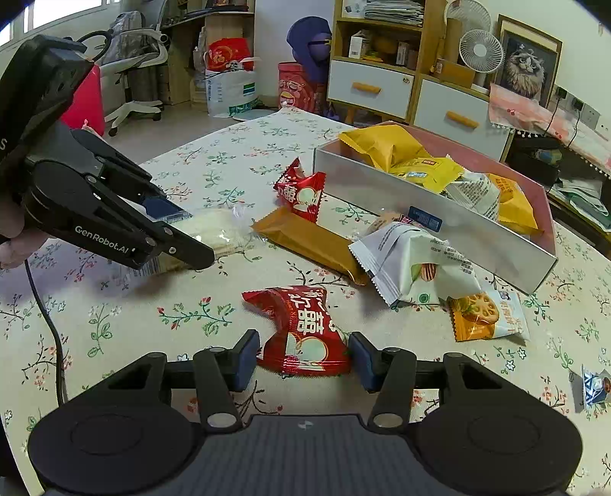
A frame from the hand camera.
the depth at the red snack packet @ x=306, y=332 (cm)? Around 13.7cm.
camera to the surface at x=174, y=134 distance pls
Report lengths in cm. I'd say 133.0cm.
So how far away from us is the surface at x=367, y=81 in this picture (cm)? Approximately 93.2cm.
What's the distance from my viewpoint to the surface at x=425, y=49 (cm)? It's about 73.8cm away.
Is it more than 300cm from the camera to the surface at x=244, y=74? no
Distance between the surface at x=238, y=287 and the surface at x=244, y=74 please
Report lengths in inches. The distance is about 63.4in.
